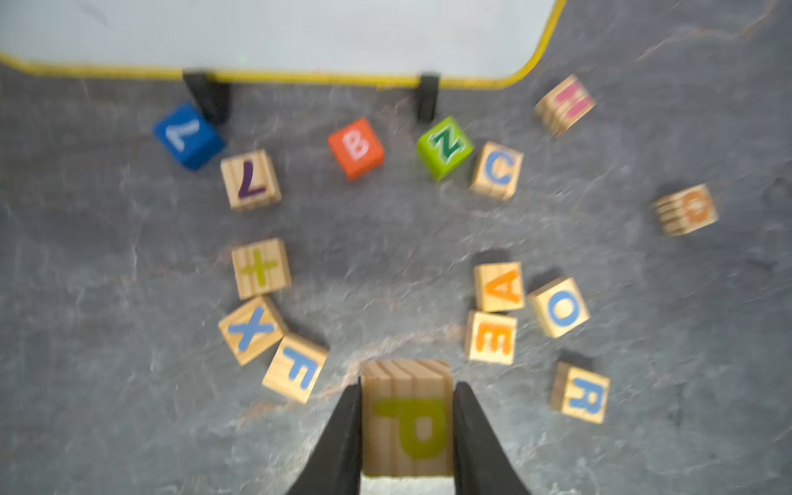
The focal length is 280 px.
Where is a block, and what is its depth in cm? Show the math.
Pixel: (185, 133)
Opposite edges: (170, 153), (206, 122)
Span in pixels = √((206 − 170)² + (153 − 122)²) = 48 px
True span ≈ 3.0 cm
Depth = focal length × true span ÷ span in pixels = 280 × 3.0 ÷ 48 = 17.5 cm
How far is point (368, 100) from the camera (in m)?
0.214
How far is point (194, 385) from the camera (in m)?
0.181
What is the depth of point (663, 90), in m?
0.240
